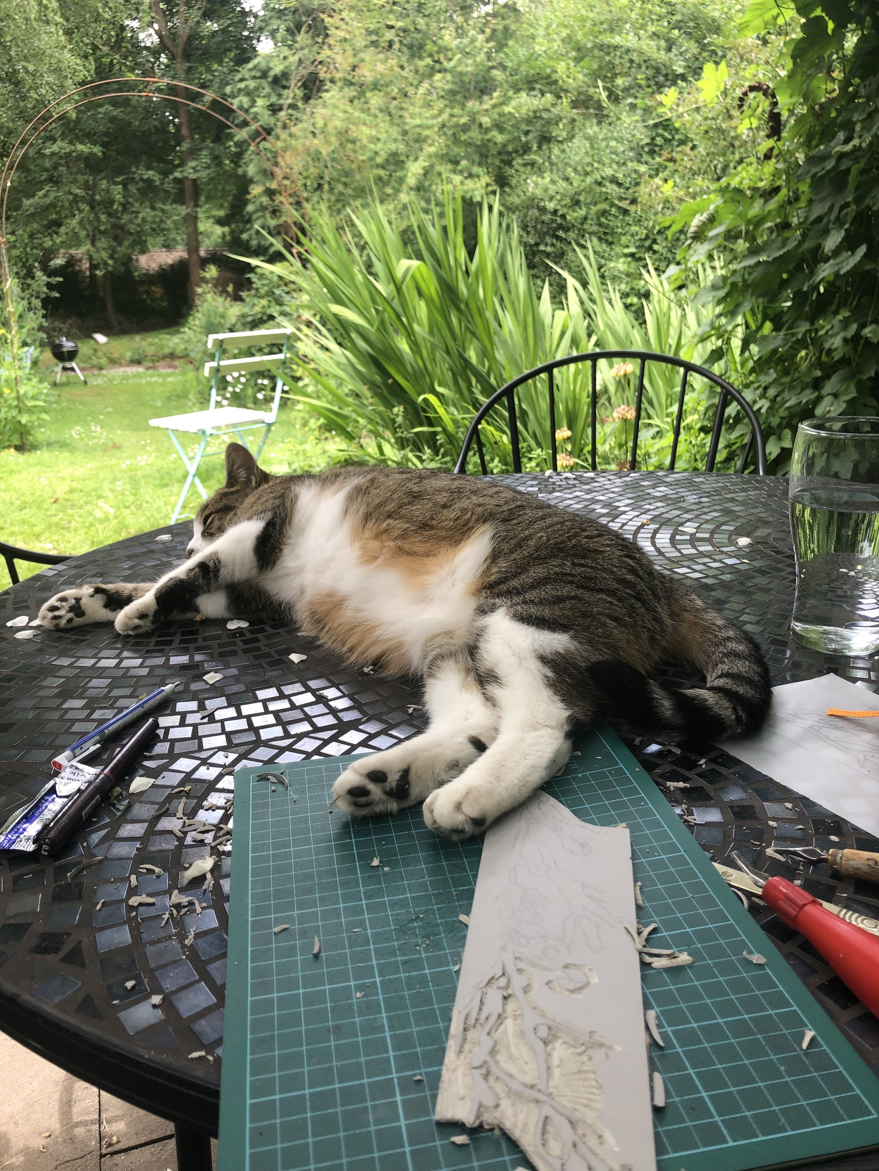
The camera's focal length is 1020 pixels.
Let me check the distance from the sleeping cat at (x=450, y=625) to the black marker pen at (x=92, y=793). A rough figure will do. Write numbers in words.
Thirty-three centimetres
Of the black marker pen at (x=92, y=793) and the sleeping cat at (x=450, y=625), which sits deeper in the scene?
The sleeping cat
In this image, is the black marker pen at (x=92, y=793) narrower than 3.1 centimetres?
Yes
